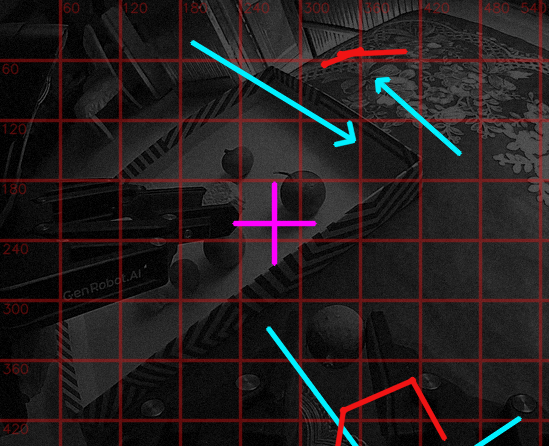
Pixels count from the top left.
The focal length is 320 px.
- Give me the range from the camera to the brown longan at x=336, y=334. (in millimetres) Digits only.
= 108
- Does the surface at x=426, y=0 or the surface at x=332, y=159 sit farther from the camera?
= surface at x=426, y=0
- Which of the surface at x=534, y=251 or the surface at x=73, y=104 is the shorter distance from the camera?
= surface at x=534, y=251
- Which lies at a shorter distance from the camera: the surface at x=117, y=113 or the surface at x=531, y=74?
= surface at x=531, y=74
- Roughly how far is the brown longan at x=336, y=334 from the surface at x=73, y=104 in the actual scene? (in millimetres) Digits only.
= 4486
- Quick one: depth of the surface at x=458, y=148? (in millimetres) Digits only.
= 215
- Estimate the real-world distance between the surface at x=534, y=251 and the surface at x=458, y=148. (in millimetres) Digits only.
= 104
